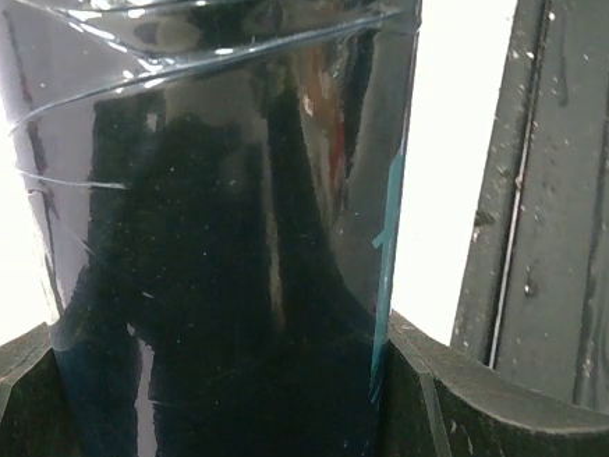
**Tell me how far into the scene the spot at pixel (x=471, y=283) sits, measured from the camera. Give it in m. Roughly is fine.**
0.32

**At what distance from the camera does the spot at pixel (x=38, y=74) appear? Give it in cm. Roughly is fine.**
7

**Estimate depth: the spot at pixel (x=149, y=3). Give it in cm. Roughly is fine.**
6

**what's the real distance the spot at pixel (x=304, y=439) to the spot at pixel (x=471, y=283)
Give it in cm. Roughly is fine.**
25

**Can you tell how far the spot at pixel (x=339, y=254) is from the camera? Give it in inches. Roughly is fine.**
3

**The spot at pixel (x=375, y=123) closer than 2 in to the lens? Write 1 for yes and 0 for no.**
0

